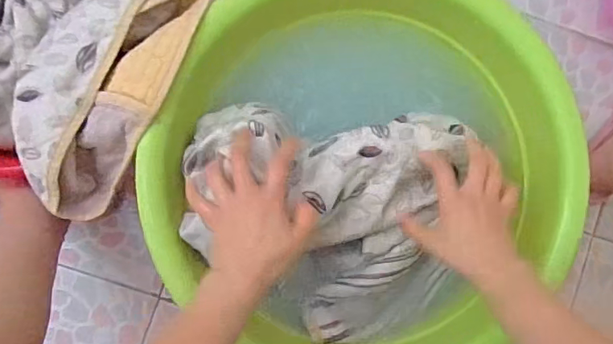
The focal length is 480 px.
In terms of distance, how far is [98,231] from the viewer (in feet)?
2.321

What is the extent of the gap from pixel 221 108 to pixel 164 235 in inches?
6.59

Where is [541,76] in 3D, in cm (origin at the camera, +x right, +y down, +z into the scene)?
(26.7, -10.7, 53.8)

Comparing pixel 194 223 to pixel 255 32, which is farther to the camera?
pixel 255 32

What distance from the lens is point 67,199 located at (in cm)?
55.2

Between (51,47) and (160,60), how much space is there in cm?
11.5

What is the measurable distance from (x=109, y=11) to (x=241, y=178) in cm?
23.7

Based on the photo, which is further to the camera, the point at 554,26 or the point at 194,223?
the point at 554,26

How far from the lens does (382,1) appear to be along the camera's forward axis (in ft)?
1.908

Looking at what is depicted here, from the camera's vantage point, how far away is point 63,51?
0.535 meters

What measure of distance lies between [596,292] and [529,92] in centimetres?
35.8

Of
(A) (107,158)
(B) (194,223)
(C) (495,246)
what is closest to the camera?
(C) (495,246)

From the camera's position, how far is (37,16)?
58.8 centimetres

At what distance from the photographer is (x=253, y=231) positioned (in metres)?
0.437

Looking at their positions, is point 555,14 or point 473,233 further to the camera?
point 555,14

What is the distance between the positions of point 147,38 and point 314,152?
8.68 inches

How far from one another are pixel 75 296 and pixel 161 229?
0.269 meters

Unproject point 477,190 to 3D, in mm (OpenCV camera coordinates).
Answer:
(178, 20, 485)

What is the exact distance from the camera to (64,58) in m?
0.534

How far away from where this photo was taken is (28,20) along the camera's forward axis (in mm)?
585

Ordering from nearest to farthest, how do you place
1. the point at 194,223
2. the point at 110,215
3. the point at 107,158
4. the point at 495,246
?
the point at 495,246 → the point at 194,223 → the point at 107,158 → the point at 110,215

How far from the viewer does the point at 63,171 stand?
535 millimetres

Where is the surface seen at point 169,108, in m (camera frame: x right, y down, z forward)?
(-0.148, -0.068, 0.535)
